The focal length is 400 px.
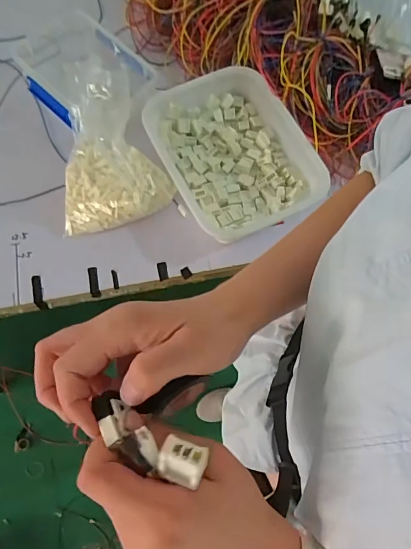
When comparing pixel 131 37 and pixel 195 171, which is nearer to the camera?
pixel 195 171

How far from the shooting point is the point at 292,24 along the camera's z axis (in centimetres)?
84.0

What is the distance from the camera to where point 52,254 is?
733 mm

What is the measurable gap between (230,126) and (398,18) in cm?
40.1

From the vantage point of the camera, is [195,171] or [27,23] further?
[27,23]

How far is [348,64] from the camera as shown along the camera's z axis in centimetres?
83.4

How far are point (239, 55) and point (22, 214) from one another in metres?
0.504

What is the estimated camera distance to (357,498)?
201 millimetres

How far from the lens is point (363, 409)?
0.702 ft

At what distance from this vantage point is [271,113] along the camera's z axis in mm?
801

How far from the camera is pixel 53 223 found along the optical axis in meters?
0.751

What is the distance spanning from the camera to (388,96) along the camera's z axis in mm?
806

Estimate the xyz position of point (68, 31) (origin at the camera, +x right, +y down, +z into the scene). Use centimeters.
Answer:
(-27.7, -47.4, 90.9)

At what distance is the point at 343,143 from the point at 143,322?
27.82 inches

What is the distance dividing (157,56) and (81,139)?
0.905 ft

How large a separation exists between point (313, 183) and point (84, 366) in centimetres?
61.3

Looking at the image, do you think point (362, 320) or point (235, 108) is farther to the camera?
point (235, 108)

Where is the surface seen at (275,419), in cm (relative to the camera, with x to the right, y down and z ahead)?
(6.3, 13.4, 34.6)

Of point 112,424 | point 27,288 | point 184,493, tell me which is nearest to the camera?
point 184,493

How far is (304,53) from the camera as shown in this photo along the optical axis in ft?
2.669

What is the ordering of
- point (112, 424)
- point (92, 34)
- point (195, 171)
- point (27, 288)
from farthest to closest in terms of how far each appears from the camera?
point (92, 34)
point (195, 171)
point (27, 288)
point (112, 424)

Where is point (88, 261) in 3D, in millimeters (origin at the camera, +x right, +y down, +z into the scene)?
(-208, -13, 731)

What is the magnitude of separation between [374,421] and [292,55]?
0.765 metres
